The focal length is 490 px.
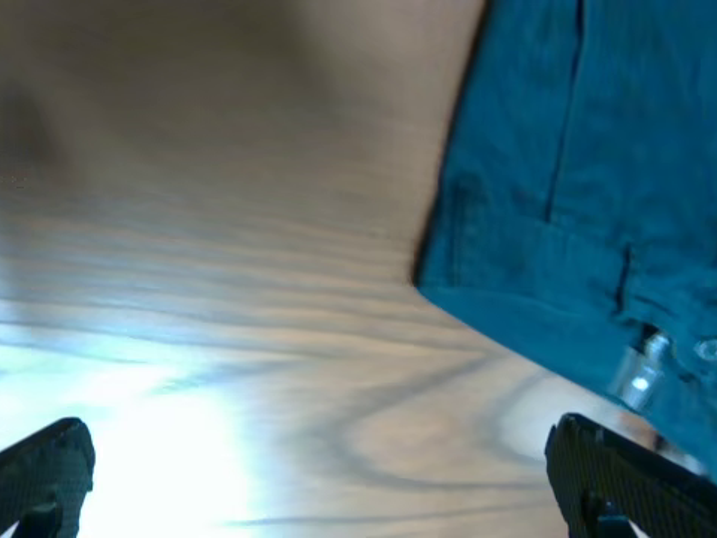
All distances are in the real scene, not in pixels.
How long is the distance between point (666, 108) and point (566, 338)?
0.477 feet

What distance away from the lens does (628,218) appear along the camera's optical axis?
289 millimetres

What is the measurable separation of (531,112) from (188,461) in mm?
221

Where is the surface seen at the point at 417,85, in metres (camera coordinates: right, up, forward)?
(0.025, 0.078, 0.209)

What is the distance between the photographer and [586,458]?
0.283 feet

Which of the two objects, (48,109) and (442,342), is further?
(442,342)

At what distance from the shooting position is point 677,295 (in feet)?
1.049

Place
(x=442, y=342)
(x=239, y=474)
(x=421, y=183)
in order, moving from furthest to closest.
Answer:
(x=442, y=342) → (x=421, y=183) → (x=239, y=474)

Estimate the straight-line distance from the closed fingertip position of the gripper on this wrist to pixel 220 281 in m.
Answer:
0.101

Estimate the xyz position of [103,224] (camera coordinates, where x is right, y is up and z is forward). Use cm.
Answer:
(-8.6, 1.5, 15.8)

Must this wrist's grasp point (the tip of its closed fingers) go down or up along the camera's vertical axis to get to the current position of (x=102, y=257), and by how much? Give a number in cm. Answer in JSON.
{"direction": "up", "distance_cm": 3.8}

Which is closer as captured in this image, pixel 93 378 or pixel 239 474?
pixel 93 378

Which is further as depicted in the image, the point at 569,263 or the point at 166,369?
the point at 569,263

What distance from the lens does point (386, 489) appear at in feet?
0.776

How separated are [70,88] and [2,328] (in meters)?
0.080

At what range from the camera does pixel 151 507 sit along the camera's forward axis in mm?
181

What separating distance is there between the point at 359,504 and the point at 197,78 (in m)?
0.198

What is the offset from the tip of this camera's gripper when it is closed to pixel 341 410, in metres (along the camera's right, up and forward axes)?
(0.000, -0.029, 0.122)

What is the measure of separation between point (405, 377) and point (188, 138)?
142 mm

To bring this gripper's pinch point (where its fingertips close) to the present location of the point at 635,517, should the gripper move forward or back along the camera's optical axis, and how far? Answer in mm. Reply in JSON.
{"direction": "back", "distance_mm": 20}

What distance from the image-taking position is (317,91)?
0.614 ft

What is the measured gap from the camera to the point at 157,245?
16.7 cm

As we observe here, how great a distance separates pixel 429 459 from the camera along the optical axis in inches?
9.75

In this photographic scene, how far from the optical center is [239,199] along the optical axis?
179mm

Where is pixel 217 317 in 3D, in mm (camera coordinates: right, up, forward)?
(-54, -19, 182)

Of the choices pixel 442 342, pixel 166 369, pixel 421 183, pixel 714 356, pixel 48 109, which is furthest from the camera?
pixel 714 356

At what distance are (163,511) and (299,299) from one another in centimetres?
9.9
